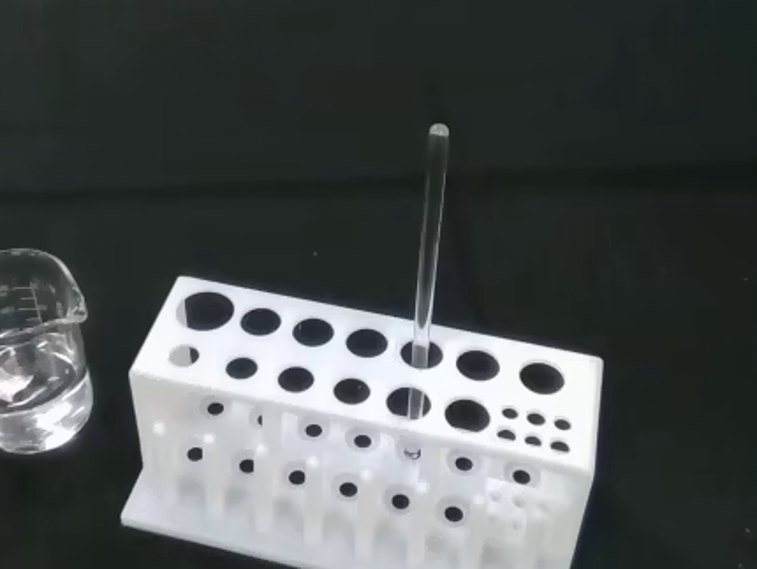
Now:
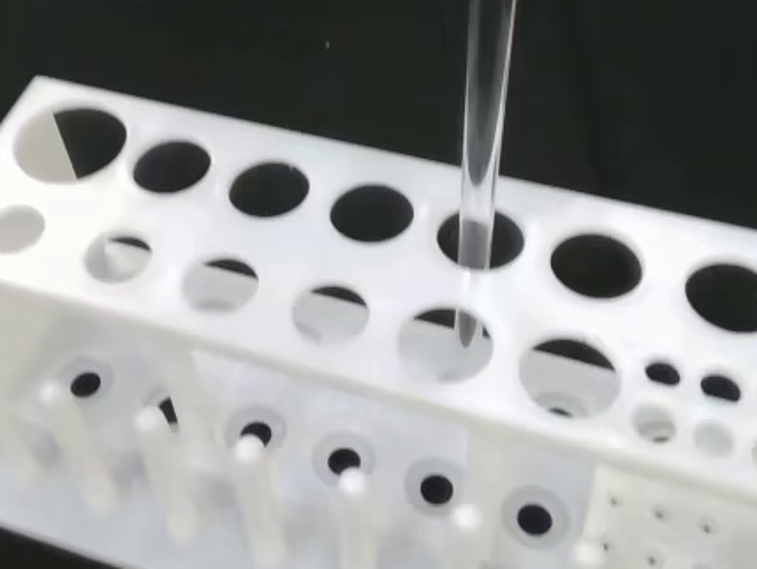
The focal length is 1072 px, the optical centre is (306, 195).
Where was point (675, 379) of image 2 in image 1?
[515, 415]
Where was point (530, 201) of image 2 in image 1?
[446, 335]
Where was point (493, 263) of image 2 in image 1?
[429, 365]
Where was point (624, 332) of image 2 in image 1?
[491, 395]
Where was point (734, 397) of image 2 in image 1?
[542, 422]
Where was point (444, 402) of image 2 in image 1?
[409, 428]
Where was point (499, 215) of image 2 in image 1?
[431, 343]
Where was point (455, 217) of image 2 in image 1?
[409, 344]
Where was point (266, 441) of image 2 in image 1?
[303, 481]
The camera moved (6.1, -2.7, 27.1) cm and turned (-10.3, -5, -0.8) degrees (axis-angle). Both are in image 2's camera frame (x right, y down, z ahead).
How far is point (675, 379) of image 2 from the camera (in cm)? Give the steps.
Match in image 1: (515, 415)
Lens distortion: small
Corrected for the turn = (515, 415) rotated by (10.3, 5, 0.8) degrees = (607, 225)
Parallax in y = 225 - 379 = -154 px
Pixels from centre = 225 - 195 = 30 px
Depth = (focal length * move down - pixels from centre * move ahead) / parallax = (1072 * (-2.7) - 30 * 27.1) / (-154) = (-2894.4 - 813) / (-154) = -3707.4 / (-154) = 24.1 cm
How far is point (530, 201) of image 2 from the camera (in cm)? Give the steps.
Match in image 1: (446, 335)
Lens distortion: small
Corrected for the turn = (446, 335) rotated by (10.3, 5, 0.8) degrees = (541, 145)
Parallax in y = 145 - 201 = -56 px
Pixels from centre = 145 - 195 = -50 px
Depth = (focal length * move down - pixels from centre * move ahead) / parallax = (1072 * (-2.7) - (-50) * 27.1) / (-56) = (-2894.4 - (-1355)) / (-56) = -1539.4 / (-56) = 27.5 cm
